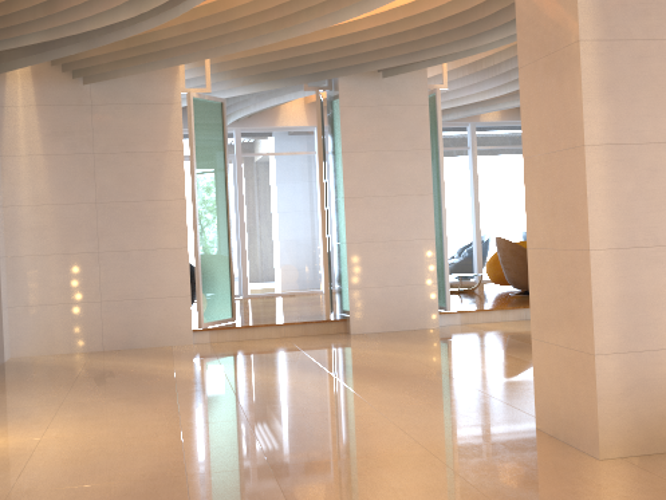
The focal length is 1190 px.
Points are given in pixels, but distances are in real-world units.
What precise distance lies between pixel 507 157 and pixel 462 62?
708cm

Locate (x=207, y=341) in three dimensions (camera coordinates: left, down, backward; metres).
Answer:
(1.67, 1.22, -16.48)

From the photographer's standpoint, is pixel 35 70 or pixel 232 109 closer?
pixel 35 70

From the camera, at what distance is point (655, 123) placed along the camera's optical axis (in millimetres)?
6973

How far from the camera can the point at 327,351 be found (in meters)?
14.3

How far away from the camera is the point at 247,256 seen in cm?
2393

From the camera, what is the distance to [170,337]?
646 inches

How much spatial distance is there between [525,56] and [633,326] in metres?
2.09

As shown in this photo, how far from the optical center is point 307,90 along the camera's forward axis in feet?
55.1

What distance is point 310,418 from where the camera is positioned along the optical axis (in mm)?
9314

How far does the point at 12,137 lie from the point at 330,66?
418cm

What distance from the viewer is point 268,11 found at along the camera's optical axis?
497 inches

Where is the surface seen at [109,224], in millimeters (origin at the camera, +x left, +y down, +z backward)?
(2911, -343, -16269)

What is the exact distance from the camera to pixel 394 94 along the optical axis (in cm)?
1649

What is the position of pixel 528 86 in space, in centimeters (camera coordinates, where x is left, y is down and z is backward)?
(-131, -111, -792)

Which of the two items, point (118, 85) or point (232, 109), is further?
point (232, 109)

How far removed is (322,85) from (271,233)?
6690 mm

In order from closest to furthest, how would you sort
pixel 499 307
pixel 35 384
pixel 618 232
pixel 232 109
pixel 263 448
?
1. pixel 618 232
2. pixel 263 448
3. pixel 35 384
4. pixel 499 307
5. pixel 232 109

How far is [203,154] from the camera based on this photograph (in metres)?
16.7

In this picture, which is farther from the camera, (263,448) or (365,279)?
(365,279)

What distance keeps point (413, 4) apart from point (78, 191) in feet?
17.8

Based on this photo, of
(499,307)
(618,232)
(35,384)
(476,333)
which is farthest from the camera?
(499,307)

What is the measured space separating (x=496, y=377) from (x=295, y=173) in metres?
13.5
